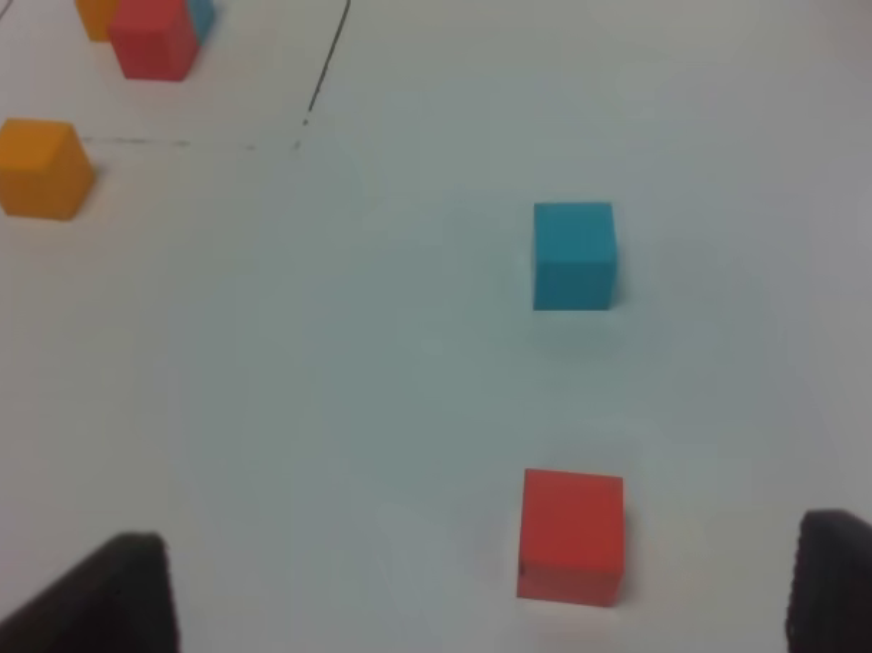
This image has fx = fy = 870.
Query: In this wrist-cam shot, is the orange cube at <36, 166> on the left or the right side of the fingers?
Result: left
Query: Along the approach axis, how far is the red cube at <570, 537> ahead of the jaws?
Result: 17.8 cm
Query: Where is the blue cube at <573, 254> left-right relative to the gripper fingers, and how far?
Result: right 6.9 cm
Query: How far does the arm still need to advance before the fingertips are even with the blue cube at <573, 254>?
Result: 30.8 cm
